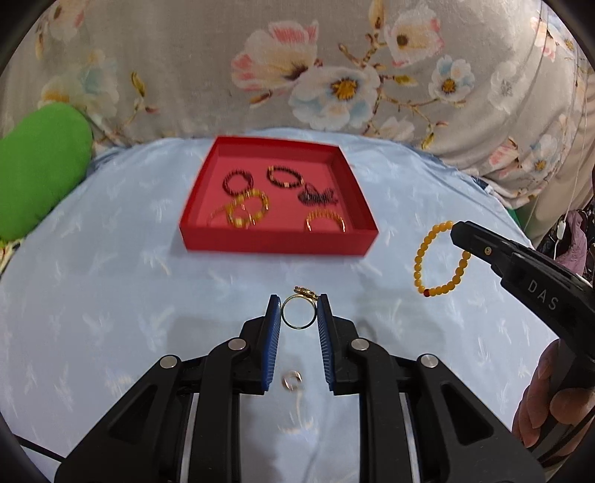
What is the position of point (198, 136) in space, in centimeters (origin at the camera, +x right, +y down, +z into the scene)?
(-25.0, -26.4, 49.7)

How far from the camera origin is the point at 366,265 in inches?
11.73

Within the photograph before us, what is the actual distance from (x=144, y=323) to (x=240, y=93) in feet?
1.58

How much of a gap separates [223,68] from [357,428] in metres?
0.61

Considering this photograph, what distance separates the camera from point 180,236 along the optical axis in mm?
279

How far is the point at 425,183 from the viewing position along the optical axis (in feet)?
1.60

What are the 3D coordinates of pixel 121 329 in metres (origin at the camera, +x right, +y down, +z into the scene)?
(-0.190, 0.095, 0.178)

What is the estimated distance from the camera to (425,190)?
47.4cm

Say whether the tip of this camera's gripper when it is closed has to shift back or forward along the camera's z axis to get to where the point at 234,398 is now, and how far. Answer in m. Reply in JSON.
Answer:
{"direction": "back", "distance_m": 0.074}

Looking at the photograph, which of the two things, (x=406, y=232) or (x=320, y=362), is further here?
(x=406, y=232)

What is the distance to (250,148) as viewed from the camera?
41.4 cm

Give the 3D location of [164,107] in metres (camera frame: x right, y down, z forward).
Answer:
(-0.307, -0.308, 0.394)

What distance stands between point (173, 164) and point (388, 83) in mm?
530

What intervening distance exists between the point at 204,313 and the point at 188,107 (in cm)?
46.0

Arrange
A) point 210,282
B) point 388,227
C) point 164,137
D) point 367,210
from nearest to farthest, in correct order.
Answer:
point 210,282 → point 367,210 → point 388,227 → point 164,137

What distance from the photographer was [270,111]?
0.48 meters

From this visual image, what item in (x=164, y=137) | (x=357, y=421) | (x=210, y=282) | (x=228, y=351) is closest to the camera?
(x=228, y=351)

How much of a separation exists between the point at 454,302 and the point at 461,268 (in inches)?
7.18

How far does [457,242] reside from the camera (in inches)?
5.52

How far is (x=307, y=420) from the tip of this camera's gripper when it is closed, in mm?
133

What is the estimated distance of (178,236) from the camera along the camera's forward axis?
27.8 cm

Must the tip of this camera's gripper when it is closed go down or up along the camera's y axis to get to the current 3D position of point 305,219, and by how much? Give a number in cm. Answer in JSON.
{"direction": "up", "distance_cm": 6.8}

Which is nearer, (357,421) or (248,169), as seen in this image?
(357,421)

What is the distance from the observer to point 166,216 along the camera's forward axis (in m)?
0.29

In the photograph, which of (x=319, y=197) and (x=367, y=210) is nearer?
(x=367, y=210)

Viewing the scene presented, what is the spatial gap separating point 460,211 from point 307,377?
20.38 inches

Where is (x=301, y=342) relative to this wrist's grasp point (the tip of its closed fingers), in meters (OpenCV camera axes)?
(0.004, 0.068, 0.085)
